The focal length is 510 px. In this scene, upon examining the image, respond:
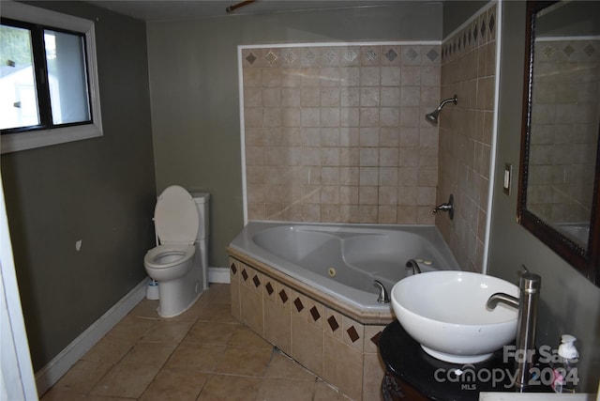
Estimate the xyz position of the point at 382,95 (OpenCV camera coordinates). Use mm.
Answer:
(610, -771, 3729)

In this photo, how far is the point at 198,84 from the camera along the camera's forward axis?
158 inches

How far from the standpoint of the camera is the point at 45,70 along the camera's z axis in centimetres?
292

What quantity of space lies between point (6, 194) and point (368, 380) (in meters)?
2.07

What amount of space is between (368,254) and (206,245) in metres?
1.32

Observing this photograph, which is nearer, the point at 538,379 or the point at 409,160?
the point at 538,379

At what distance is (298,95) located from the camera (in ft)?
12.6

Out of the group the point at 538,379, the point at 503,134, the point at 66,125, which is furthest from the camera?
the point at 66,125

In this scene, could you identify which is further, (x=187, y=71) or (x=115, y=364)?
(x=187, y=71)

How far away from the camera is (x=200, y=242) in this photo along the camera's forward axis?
13.4ft

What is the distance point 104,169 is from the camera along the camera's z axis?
136 inches

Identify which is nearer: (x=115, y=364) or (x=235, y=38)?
(x=115, y=364)

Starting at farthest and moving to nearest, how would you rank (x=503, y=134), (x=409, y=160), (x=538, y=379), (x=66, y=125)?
(x=409, y=160)
(x=66, y=125)
(x=503, y=134)
(x=538, y=379)

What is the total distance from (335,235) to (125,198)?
159cm

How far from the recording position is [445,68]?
3457mm

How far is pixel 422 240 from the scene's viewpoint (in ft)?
11.9

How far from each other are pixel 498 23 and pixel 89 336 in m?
2.95

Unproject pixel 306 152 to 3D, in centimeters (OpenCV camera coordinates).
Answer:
(5, -37, 393)

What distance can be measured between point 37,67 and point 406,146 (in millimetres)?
2479

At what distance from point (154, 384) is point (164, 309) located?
897 mm

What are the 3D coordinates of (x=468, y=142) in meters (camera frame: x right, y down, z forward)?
(0.92, -0.32, 2.77)

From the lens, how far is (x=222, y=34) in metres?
3.88

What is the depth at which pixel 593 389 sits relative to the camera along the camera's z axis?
55.6 inches
